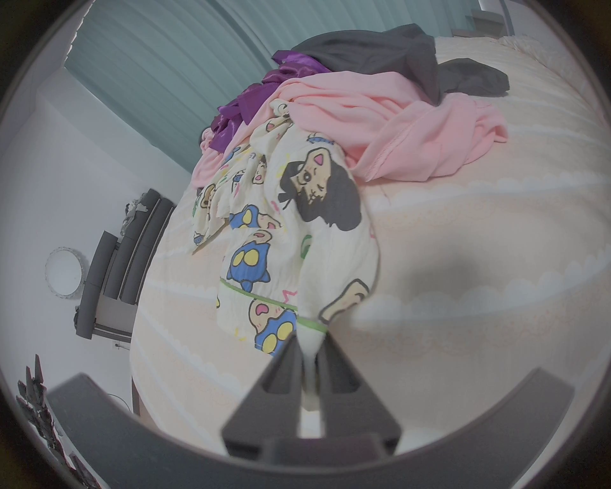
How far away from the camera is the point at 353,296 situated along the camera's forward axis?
8.5 cm

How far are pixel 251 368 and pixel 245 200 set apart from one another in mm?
147

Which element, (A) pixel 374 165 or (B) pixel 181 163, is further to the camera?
(B) pixel 181 163

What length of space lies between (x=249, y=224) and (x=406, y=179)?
0.430 ft

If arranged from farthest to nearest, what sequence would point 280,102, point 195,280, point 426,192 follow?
point 195,280 > point 280,102 > point 426,192

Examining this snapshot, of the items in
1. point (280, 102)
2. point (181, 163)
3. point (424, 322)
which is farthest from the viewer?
point (181, 163)

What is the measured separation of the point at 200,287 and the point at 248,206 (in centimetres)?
12.2

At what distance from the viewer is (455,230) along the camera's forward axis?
77 millimetres

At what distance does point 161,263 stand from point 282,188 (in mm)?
414

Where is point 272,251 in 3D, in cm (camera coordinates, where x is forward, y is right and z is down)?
(10.5, -2.1, 0.4)

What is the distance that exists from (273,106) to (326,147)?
11.1 cm

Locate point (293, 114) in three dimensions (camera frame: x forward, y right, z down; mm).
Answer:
(124, -10, -117)

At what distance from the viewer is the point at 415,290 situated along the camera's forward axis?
0.254ft

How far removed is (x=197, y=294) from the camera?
0.18 metres

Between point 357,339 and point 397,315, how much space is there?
0.085ft

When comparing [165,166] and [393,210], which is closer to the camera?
[393,210]

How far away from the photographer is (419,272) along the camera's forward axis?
8.0 cm

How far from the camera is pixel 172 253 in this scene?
0.30 metres

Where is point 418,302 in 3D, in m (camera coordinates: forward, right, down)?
(0.074, 0.061, 0.031)

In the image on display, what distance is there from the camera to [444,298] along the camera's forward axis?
0.223 ft

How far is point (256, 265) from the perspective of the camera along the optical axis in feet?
0.35

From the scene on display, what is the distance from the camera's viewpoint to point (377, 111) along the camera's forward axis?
3.92 inches

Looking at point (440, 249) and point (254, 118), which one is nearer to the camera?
point (440, 249)
